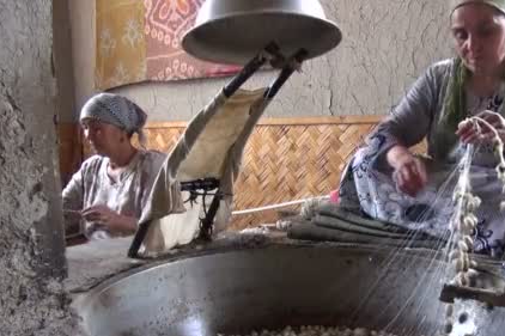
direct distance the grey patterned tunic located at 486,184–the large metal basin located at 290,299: 0.57m
